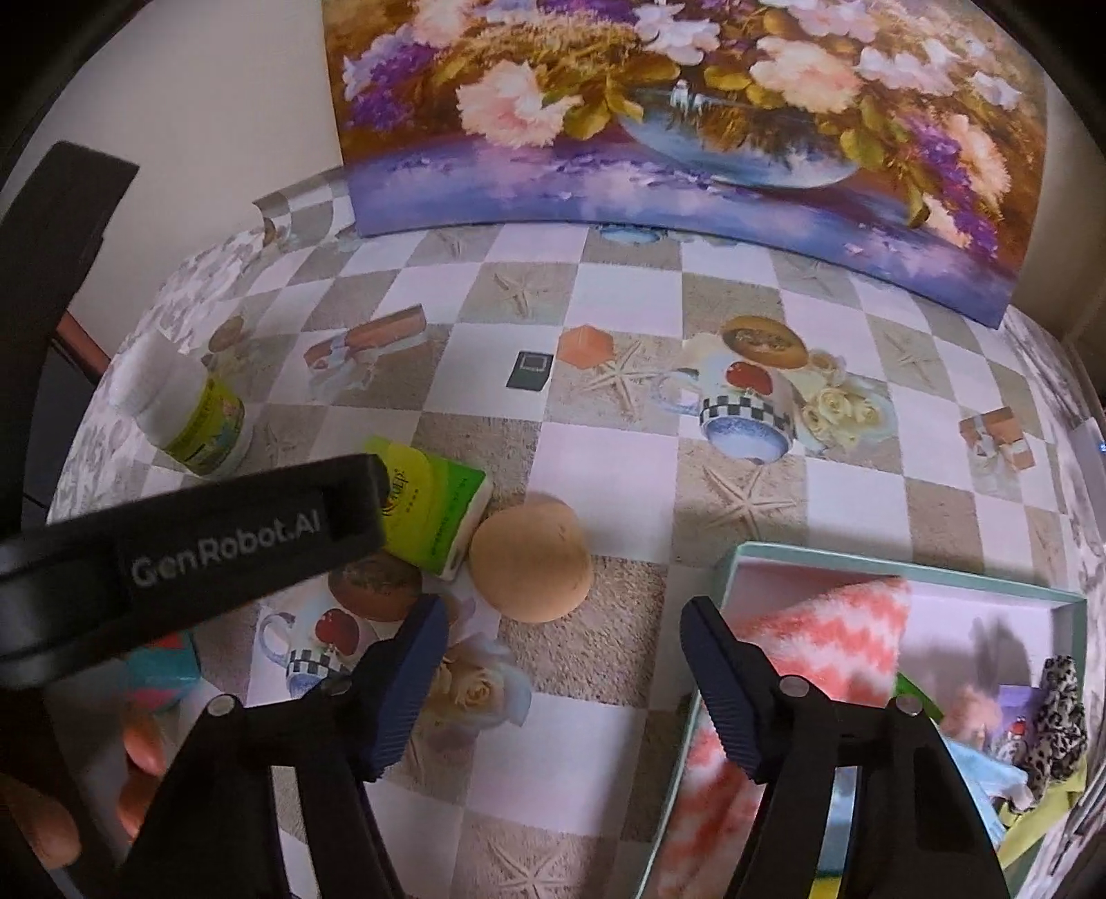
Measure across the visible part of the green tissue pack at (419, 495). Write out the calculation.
True span: about 4.6 cm
Opposite edges: (399, 557), (434, 454)
Span in pixels = sqrt((434 - 399)^2 + (557 - 454)^2) = 109 px
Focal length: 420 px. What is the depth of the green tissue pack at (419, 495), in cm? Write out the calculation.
Distance = focal length * true span / span in pixels = 420 * 4.6 / 109 = 17.7 cm
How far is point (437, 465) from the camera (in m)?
0.175
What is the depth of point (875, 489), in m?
0.174
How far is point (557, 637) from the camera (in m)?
0.167
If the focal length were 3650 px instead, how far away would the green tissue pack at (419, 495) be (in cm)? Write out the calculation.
Distance = focal length * true span / span in pixels = 3650 * 4.6 / 109 = 154.0 cm
